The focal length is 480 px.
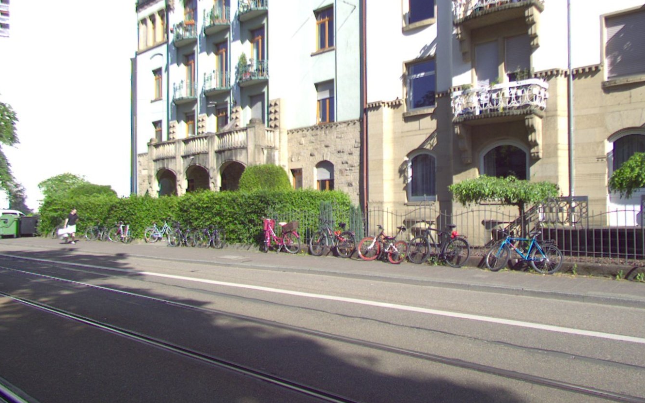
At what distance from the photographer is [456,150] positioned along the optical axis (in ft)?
58.4

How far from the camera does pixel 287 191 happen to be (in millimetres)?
18675

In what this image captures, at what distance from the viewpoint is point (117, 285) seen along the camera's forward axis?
33.8ft

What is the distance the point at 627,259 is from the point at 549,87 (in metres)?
7.15

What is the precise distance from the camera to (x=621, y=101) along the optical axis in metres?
14.6

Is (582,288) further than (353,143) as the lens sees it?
No

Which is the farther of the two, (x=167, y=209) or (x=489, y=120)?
(x=167, y=209)

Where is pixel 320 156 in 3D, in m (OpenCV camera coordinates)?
(-0.11, -2.04, 22.72)

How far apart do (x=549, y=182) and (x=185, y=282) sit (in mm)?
9645

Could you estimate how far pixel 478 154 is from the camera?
17293 mm

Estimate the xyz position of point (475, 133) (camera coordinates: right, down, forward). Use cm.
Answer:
(553, -237, 1732)

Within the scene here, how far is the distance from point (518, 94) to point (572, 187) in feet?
11.2

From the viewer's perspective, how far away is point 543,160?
1573 cm

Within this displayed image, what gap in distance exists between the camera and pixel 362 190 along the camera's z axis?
21.1 meters

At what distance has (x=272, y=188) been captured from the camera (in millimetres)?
18236

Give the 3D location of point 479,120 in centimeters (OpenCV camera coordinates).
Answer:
(540, -268, 1635)

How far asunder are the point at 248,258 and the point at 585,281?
30.7ft

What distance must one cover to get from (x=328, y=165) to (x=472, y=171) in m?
7.42

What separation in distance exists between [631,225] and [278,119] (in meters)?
15.6

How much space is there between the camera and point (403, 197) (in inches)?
779

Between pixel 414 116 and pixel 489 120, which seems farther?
pixel 414 116

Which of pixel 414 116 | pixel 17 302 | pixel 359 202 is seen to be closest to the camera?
pixel 17 302

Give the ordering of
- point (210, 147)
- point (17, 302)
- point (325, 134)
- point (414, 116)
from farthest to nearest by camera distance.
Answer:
point (210, 147), point (325, 134), point (414, 116), point (17, 302)
